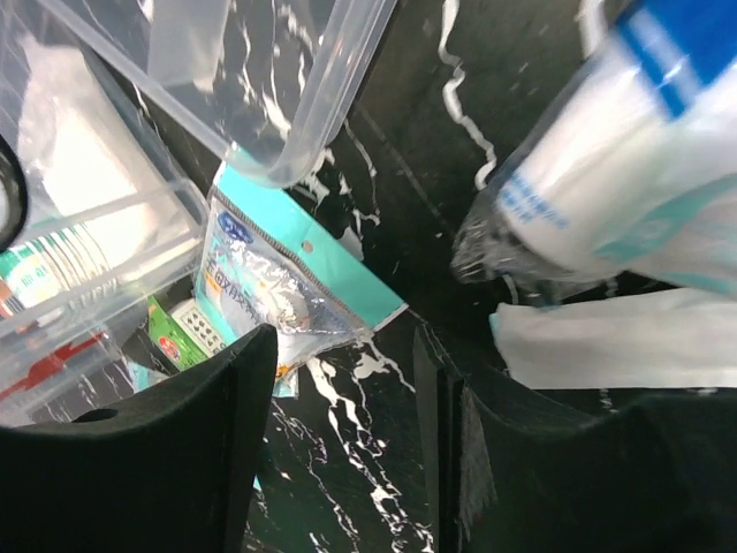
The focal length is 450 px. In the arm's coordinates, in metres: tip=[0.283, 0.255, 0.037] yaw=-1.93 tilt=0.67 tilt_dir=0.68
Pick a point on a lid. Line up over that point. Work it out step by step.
Lid: pixel (259, 77)
Going straight down, the gripper lands at: (369, 309)
Gap right in the picture ≈ -0.049 m
Gap up in the picture ≈ 0.070 m
Picture right, in the arm's axes = (cos(yaw), sin(yaw)) = (cos(-1.93), sin(-1.93)) = (-0.352, -0.936)
Picture up, in the arm's axes = (-sin(yaw), cos(yaw)) = (0.936, -0.352)
Move = gap right · picture right + gap up · picture up = -0.049 · (-0.352, -0.936) + 0.070 · (0.936, -0.352) = (0.083, 0.021) m
New position = tip + move = (0.283, 0.255) + (0.083, 0.021) = (0.366, 0.276) m
Length of the move = √(0.083² + 0.021²) = 0.086 m
Lined up to begin with (within 0.02 m)? 0.086 ≥ 0.02, so no
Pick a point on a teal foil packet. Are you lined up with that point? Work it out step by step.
Teal foil packet: pixel (274, 270)
Going straight down, the gripper lands at: (369, 309)
Gap right in the picture ≈ -0.039 m
Gap up in the picture ≈ 0.006 m
Picture right, in the arm's axes = (cos(yaw), sin(yaw)) = (cos(-1.93), sin(-1.93)) = (-0.352, -0.936)
Picture up, in the arm's axes = (-sin(yaw), cos(yaw)) = (0.936, -0.352)
Move = gap right · picture right + gap up · picture up = -0.039 · (-0.352, -0.936) + 0.006 · (0.936, -0.352) = (0.019, 0.034) m
New position = tip + move = (0.283, 0.255) + (0.019, 0.034) = (0.302, 0.289) m
Length of the move = √(0.019² + 0.034²) = 0.039 m
Lined up (within 0.02 m)? 0.039 ≥ 0.02, so no
